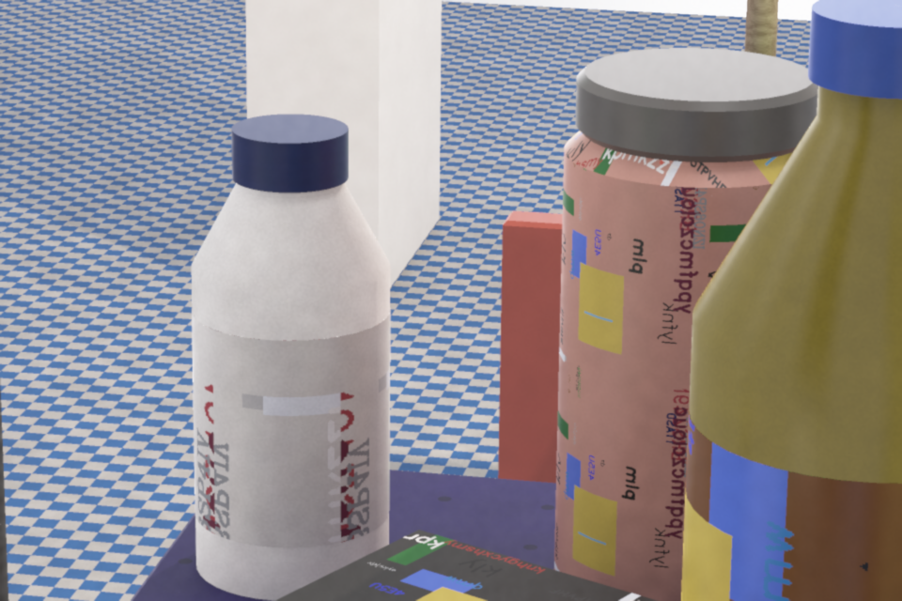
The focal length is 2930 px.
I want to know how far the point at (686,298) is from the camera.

2.3 ft.

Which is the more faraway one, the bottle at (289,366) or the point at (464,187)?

The point at (464,187).

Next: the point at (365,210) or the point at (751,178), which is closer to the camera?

The point at (751,178).

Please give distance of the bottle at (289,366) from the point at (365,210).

9.2 ft.

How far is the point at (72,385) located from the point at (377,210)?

1.5 ft.

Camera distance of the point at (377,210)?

11.6 ft.

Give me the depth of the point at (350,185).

11.6 ft.

